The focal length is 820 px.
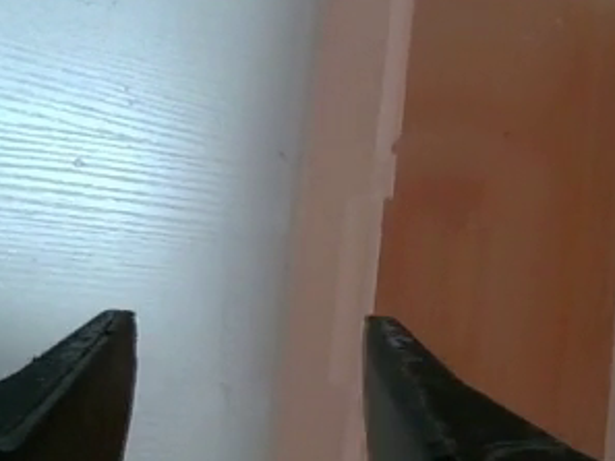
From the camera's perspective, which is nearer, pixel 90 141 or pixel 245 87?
pixel 90 141

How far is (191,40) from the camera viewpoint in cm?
35.6

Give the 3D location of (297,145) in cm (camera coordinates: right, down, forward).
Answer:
(-0.5, -3.9, 37.6)

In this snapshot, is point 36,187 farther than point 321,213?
No

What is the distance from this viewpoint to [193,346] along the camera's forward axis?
0.356 meters

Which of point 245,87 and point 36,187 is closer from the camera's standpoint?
point 36,187

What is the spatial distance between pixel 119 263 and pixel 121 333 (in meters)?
0.211

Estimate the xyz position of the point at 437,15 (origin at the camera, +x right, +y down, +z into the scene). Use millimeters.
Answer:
(64, -107, 406)

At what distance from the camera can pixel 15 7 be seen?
326mm

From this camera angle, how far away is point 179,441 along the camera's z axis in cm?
35.3

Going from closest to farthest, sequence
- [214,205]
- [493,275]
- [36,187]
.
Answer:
[36,187], [214,205], [493,275]

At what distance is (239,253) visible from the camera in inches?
14.34

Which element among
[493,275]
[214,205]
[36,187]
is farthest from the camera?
[493,275]

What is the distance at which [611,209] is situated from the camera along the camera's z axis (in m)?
0.452

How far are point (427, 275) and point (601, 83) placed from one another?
0.150 m

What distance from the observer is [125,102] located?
0.344 m

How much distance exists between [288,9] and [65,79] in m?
0.108

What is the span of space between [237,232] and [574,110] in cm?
20.2

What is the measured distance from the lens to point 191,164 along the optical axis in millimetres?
356

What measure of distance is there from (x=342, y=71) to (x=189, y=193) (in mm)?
88

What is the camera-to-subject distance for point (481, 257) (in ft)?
1.368

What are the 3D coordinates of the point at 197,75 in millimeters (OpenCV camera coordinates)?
(-48, -68, 357)

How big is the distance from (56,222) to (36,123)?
41 millimetres
